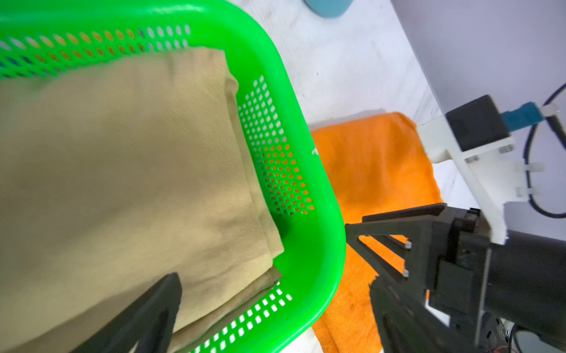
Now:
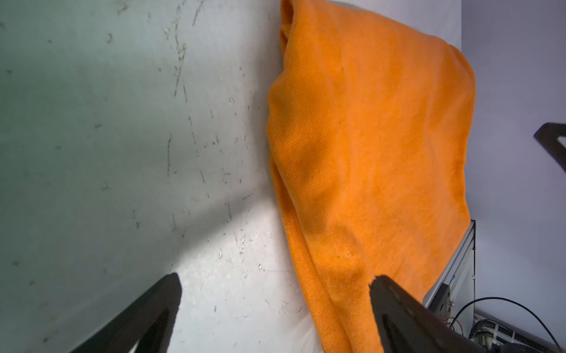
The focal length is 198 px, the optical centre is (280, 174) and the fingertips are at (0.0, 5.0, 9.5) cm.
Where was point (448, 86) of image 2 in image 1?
[398, 144]
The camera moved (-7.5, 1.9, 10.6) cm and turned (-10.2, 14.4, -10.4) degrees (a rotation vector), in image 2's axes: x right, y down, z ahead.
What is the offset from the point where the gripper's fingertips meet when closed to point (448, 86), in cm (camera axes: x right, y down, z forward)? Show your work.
Match in image 1: (398, 144)
Lens distortion: small
With the camera's turn undone = (398, 144) rotated by (10.2, -14.4, 10.4) degrees = (347, 128)
Parallax in x = 347 - 448 = -101 px
Pixels from centre = 347 - 280 = 67 px
Depth = (focal length · move right - pixels from centre · move ahead) / parallax = (198 · (-7.5) - 67 · 10.6) / (-101) = (-1485 - 710.2) / (-101) = -2195.2 / (-101) = 21.7 cm
Right of the camera ≈ 18.5 cm
Down from the camera ≈ -9.0 cm
From the fingertips = (right, down, depth) - fingertips = (18.5, -9.0, 21.7) - (0.0, 5.0, 9.5) = (18.5, -14.0, 12.2) cm
If I closed now, would that point be between the fingertips? no
